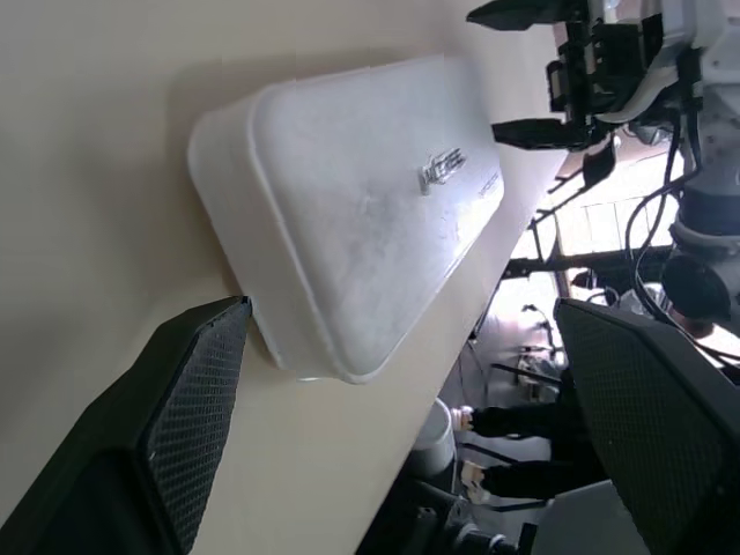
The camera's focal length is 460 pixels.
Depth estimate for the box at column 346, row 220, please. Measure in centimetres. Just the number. 12.2
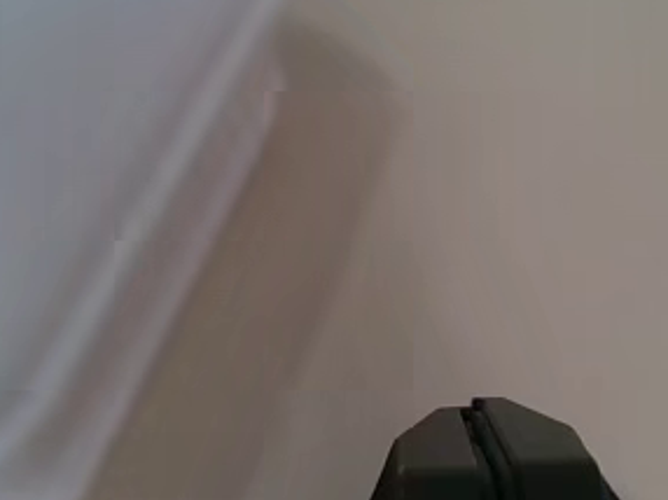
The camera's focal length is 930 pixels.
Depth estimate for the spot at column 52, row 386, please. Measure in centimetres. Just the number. 9.5
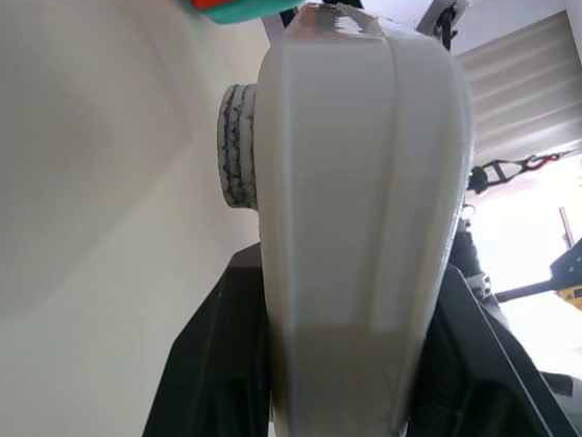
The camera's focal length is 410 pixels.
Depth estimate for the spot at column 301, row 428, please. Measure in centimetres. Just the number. 6.9
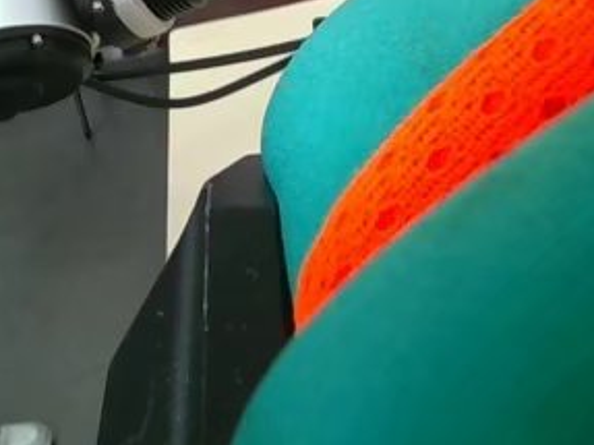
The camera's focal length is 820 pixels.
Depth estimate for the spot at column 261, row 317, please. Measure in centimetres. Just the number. 6.9
